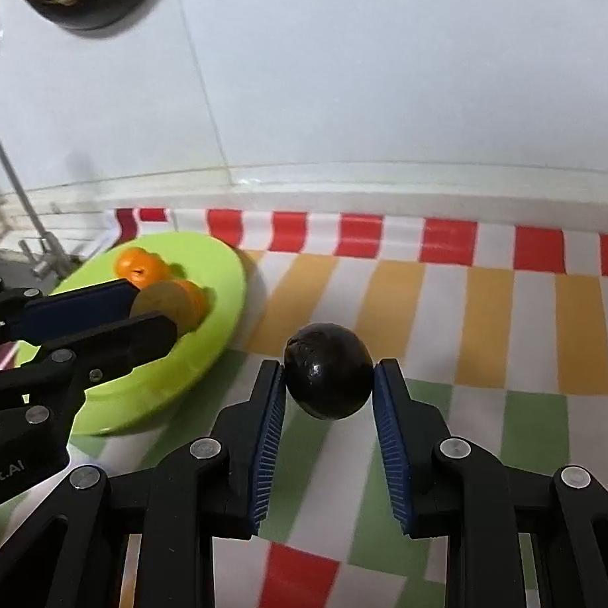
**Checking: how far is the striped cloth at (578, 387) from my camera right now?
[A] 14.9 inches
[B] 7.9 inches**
[B]

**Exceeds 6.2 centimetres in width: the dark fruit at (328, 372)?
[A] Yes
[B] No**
[B]

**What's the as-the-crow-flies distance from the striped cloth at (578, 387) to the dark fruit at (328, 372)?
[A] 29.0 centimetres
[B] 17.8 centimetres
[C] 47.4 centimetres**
[B]

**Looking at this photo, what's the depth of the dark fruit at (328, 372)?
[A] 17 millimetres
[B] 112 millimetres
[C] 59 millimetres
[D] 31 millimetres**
[B]

